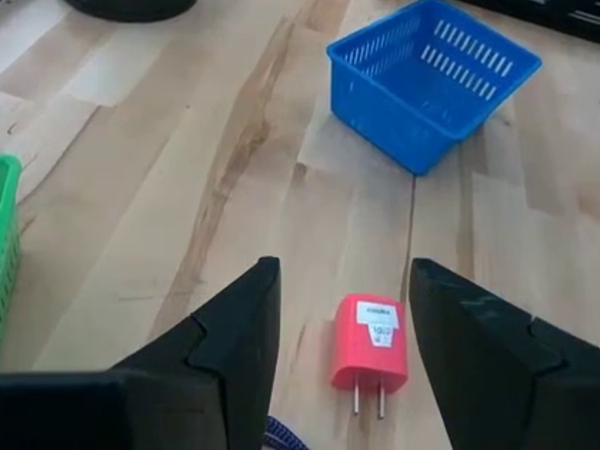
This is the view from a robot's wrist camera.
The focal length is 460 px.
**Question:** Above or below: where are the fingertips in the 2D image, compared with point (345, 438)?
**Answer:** above

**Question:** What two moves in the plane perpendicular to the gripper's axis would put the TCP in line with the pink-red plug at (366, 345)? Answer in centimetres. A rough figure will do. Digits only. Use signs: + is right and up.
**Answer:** (2, -8)

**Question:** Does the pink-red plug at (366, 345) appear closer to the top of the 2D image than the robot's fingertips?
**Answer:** no

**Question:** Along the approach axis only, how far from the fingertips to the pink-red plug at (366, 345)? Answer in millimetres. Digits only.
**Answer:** 81

